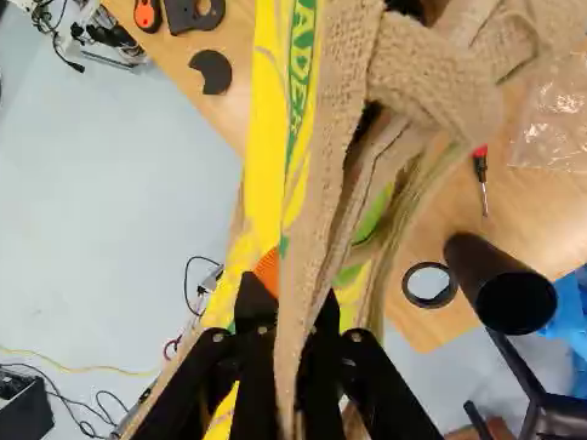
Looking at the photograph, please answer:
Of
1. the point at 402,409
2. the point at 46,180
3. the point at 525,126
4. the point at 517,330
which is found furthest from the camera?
the point at 46,180

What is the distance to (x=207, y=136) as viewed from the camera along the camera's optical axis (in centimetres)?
128.2

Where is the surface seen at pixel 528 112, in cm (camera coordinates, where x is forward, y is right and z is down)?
(44.5, 35.8, -16.5)

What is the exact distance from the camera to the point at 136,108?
1302 millimetres

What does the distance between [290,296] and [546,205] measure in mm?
552

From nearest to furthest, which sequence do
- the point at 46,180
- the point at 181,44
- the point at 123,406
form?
the point at 181,44 < the point at 46,180 < the point at 123,406

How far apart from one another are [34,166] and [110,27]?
0.99m

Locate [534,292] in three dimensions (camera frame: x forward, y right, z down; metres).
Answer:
(0.380, 0.309, 0.094)

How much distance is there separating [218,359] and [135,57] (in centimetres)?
139.0

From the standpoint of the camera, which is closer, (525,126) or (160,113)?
(525,126)

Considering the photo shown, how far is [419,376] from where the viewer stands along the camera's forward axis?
1.41 meters

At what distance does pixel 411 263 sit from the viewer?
0.55 m

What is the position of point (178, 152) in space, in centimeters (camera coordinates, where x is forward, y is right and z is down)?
(132.8, -53.6, -31.5)

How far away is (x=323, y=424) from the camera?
0.09m

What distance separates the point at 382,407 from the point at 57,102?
185.8 cm

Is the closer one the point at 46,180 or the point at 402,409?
the point at 402,409

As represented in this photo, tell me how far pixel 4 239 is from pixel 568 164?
2511 millimetres

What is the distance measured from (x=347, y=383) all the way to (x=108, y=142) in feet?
5.34

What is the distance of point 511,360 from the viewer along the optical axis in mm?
1072

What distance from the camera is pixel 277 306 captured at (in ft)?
0.45

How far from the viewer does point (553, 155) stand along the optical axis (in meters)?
0.45

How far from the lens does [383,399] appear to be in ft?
0.33
